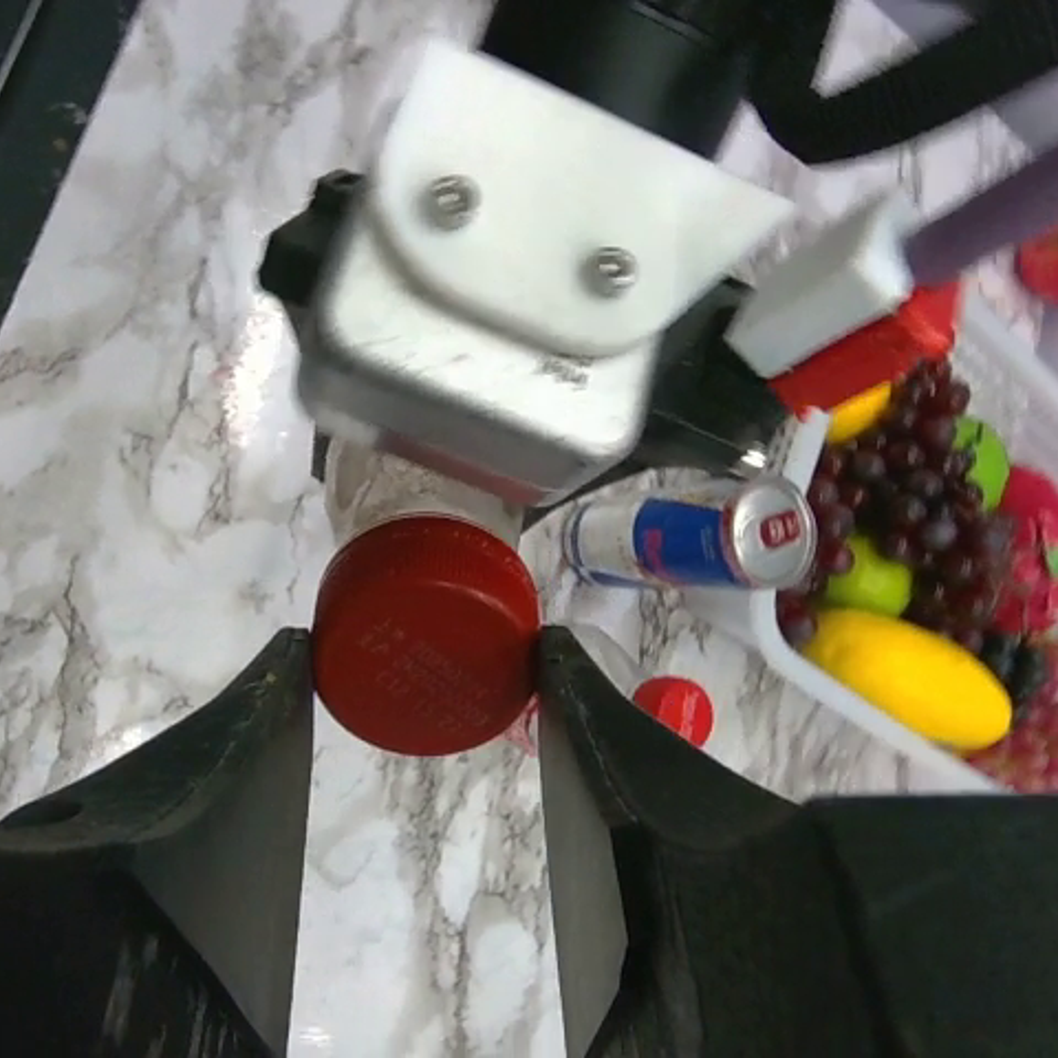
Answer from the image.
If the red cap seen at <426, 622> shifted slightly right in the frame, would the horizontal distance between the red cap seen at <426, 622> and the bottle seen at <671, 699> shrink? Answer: Yes.
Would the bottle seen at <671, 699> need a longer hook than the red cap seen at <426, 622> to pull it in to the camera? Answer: Yes.
